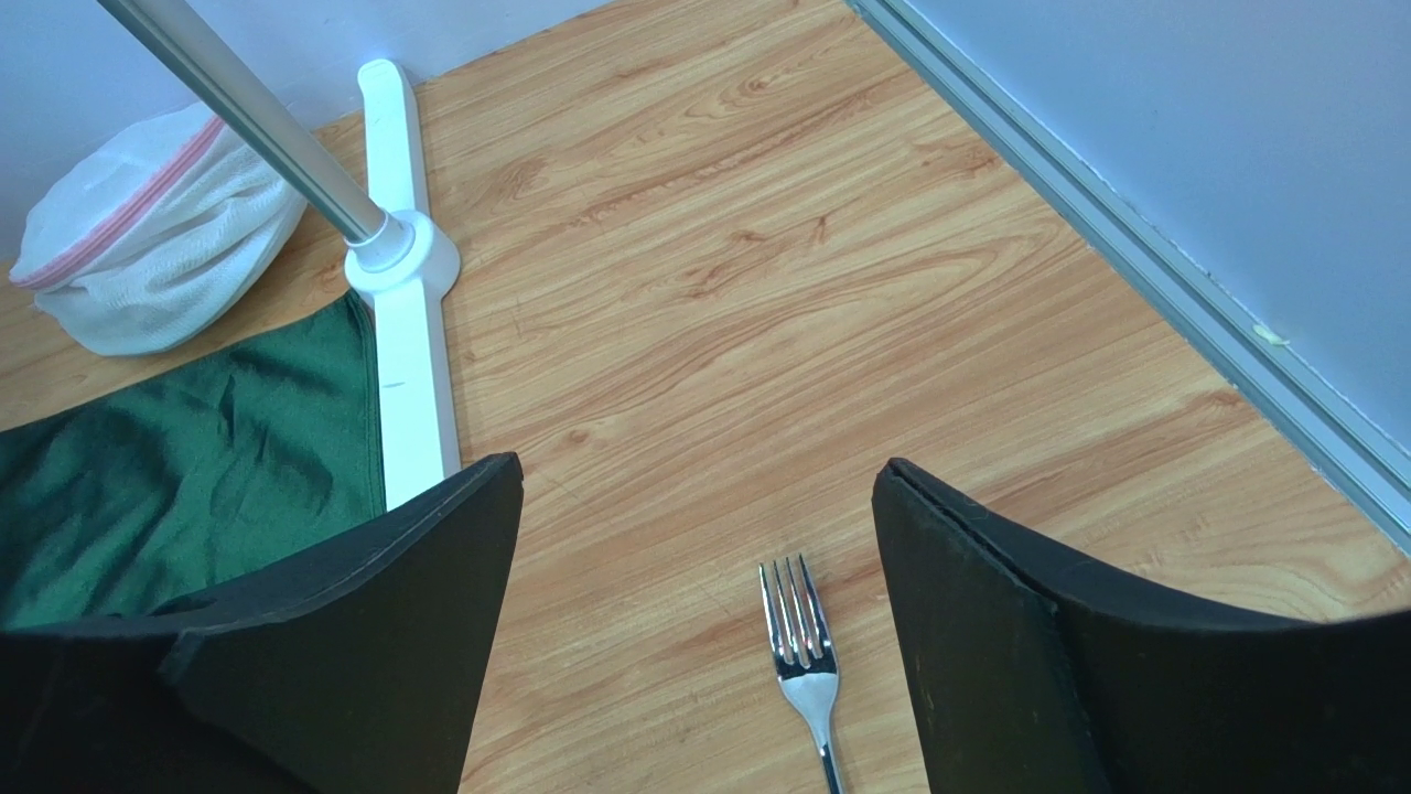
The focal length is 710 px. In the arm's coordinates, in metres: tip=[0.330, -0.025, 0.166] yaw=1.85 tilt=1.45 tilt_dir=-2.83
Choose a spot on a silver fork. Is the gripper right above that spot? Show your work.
Silver fork: pixel (806, 663)
Going straight down, the gripper lands at: (776, 642)
Error right in the image ~ 0.010 m
Error up in the image ~ -0.008 m
Image right, in the arm's axes = (cos(yaw), sin(yaw)) = (cos(1.85), sin(1.85)) = (-0.276, 0.961)
Image up, in the arm's axes = (-sin(yaw), cos(yaw)) = (-0.961, -0.276)
Move = error right * image right + error up * image up = 0.010 * (-0.276, 0.961) + (-0.008) * (-0.961, -0.276) = (0.005, 0.012) m
Goal = tip + move = (0.330, -0.025) + (0.005, 0.012) = (0.335, -0.013) m
Length of the move = sqrt(0.005**2 + 0.012**2) = 0.013 m
Lined up (within 0.02 m)? 0.013 < 0.02, so yes
